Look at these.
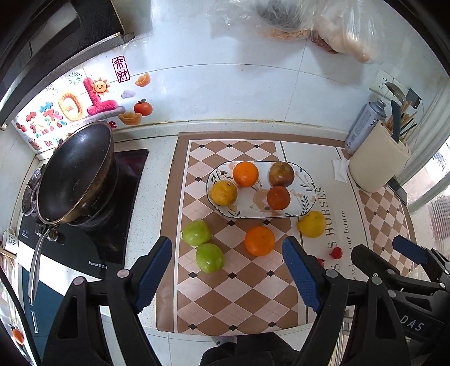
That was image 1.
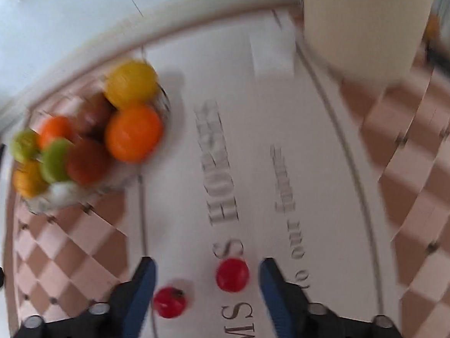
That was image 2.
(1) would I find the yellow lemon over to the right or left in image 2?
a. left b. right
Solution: a
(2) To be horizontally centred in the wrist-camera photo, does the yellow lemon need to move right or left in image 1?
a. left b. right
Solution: a
